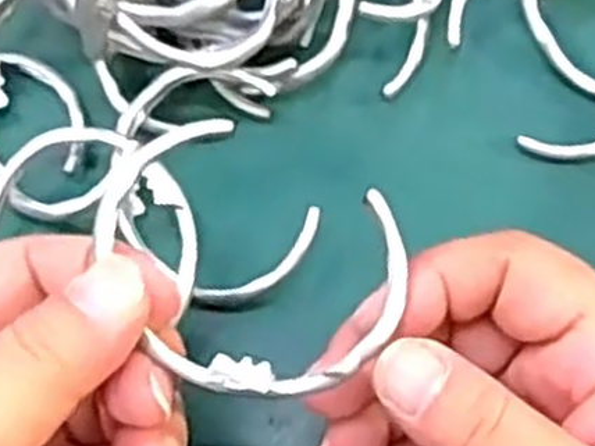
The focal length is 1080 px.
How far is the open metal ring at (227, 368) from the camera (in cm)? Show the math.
Edge pixels: (96, 258), (408, 258)
Real span ~ 6.8 cm
Span in pixels = 408 - 96 = 312 px
Distance = focal length * real span / span in pixels = 1080 * 6.8 / 312 = 23.5 cm
